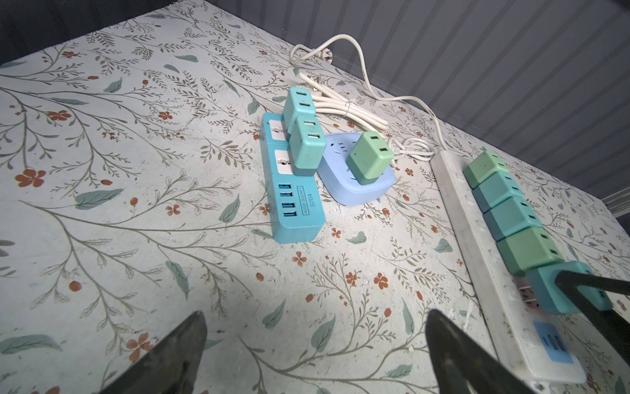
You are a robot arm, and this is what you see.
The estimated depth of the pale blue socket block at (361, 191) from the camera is 0.27 m.
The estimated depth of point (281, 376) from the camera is 0.17 m.
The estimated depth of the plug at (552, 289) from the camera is 0.23 m.
